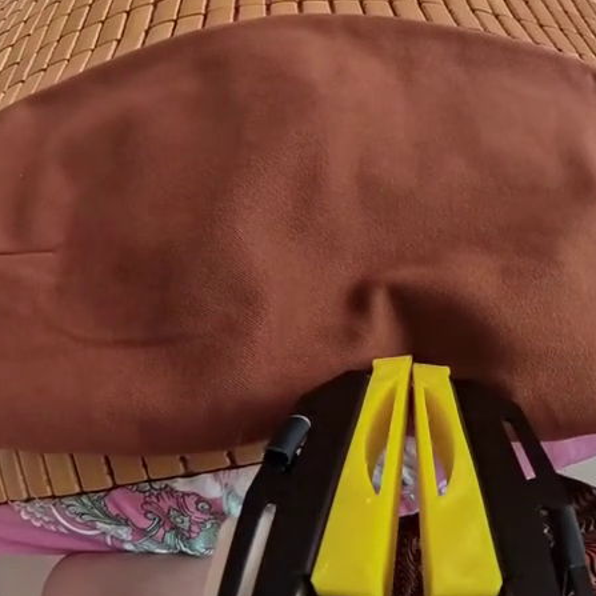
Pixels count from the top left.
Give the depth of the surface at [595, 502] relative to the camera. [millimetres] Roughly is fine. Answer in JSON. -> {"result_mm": 370}
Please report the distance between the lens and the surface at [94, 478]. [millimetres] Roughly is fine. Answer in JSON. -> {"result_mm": 208}
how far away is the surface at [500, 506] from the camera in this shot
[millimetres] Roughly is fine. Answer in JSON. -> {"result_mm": 61}
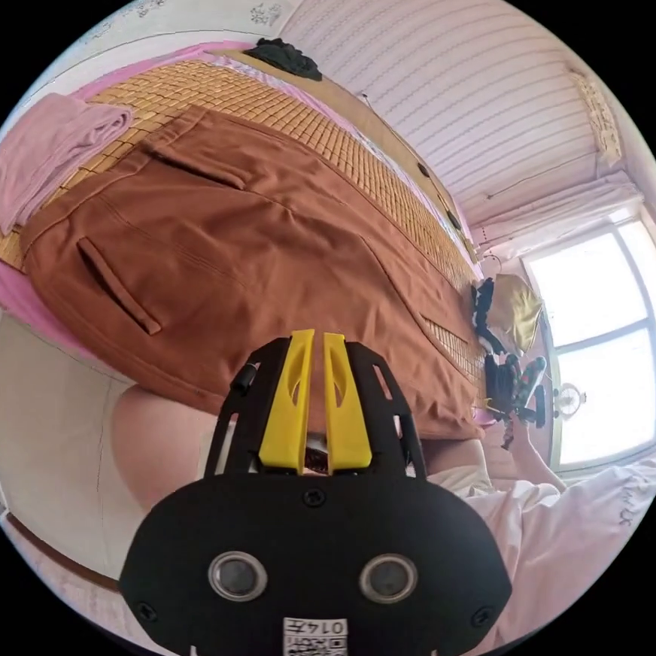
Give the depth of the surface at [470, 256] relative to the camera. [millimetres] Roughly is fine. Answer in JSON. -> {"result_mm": 1370}
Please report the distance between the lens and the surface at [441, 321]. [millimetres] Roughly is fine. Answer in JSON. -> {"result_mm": 644}
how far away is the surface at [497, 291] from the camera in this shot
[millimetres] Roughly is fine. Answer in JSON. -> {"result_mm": 782}
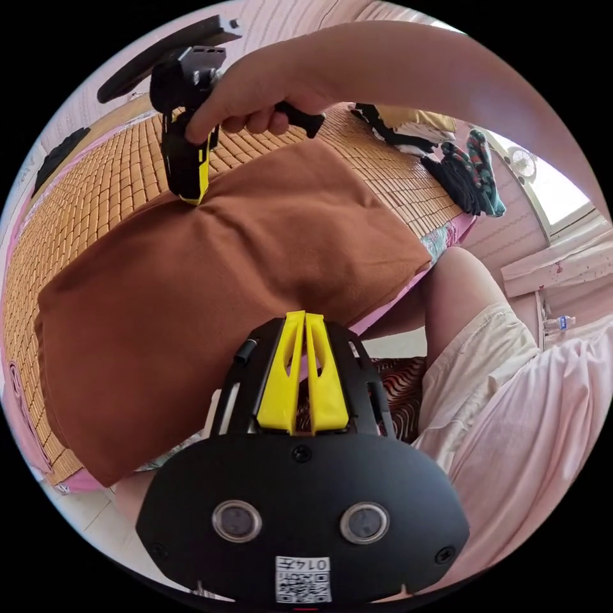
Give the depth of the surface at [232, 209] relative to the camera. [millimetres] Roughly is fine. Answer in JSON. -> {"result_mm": 211}
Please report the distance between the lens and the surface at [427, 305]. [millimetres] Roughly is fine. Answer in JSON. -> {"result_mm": 395}
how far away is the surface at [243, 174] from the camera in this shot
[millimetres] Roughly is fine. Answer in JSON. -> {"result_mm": 214}
